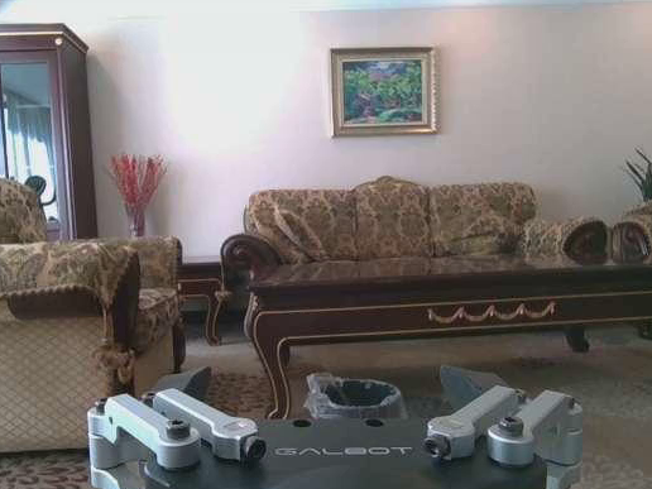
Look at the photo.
How distant is the table located at <489, 310> from point <87, 223>?
a) 9 feet
b) 5 feet
a
What distance separates the table located at <489, 310> from the camera?
a) 6 feet
b) 3 feet
a
hey which is further back, the trash bin located at <356, 397> or point <612, 212>
a) the trash bin located at <356, 397>
b) point <612, 212>
b
